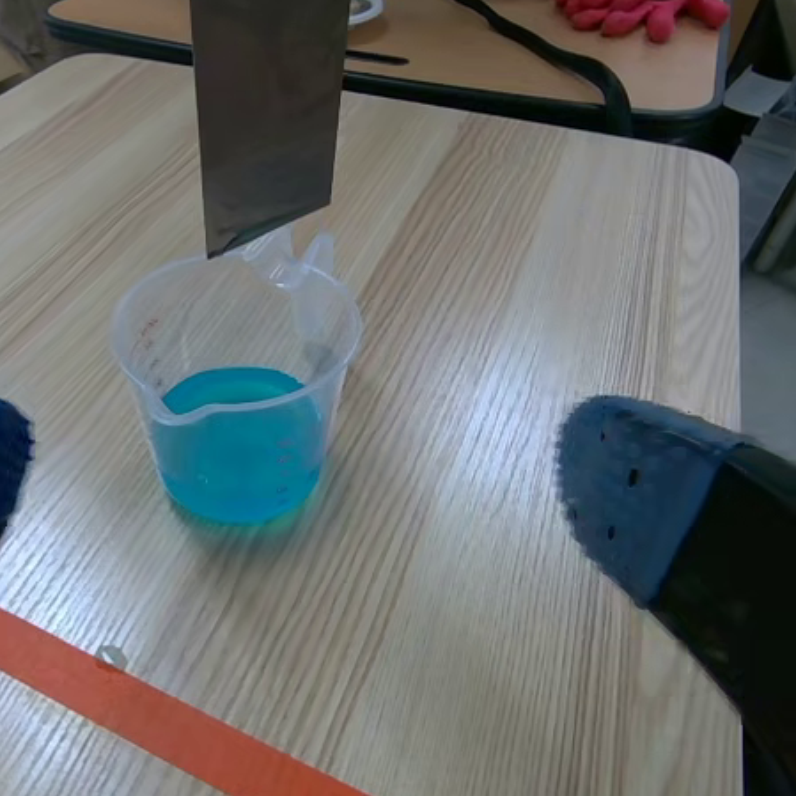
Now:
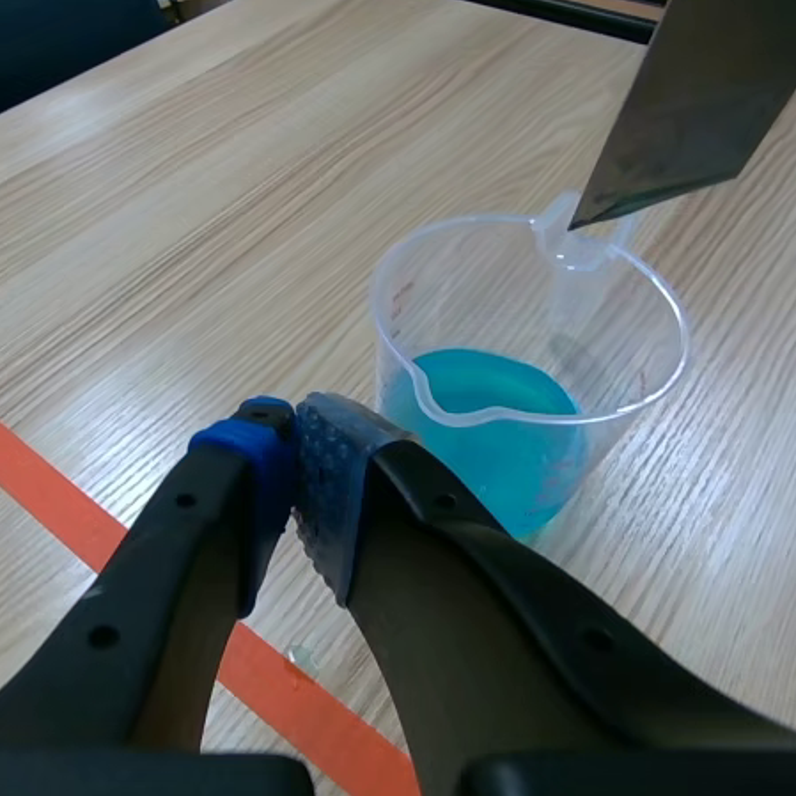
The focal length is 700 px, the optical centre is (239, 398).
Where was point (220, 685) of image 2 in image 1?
[41, 694]
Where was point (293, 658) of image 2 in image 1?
[105, 656]
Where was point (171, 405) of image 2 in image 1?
out of view
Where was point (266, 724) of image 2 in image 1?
[85, 717]
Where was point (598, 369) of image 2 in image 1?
[321, 363]
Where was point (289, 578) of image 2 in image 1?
[96, 589]
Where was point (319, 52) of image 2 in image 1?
[94, 128]
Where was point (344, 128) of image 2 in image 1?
[121, 193]
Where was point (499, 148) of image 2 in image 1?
hidden
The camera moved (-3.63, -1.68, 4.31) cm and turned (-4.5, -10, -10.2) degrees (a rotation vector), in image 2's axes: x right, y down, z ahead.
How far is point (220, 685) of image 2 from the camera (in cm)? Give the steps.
Same point in image 1: (41, 694)
Lens distortion: small
Corrected for the turn = (41, 694) rotated by (4.5, 10, 10.2) degrees = (130, 595)
Disparity in x = 130 − 220 = -90 px
Pixels from centre = 130 − 239 = -109 px
Depth = (focal length × move right − pixels from centre × move ahead) ÷ disparity = (700 × (-3.63) − (-109) × 4.31) ÷ (-90) = (-2541 − (-469.79)) ÷ (-90) = -2071.21 ÷ (-90) = 23.0 cm
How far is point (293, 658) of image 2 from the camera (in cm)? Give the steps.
Same point in image 1: (105, 656)
Lens distortion: small
Corrected for the turn = (105, 656) rotated by (4.5, 10, 10.2) degrees = (193, 575)
Disparity in x = 193 − 293 = -100 px
Pixels from centre = 193 − 239 = -46 px
Depth = (focal length × move right − pixels from centre × move ahead) ÷ disparity = (700 × (-3.63) − (-46) × 4.31) ÷ (-100) = (-2541 − (-198.26)) ÷ (-100) = -2342.74 ÷ (-100) = 23.4 cm
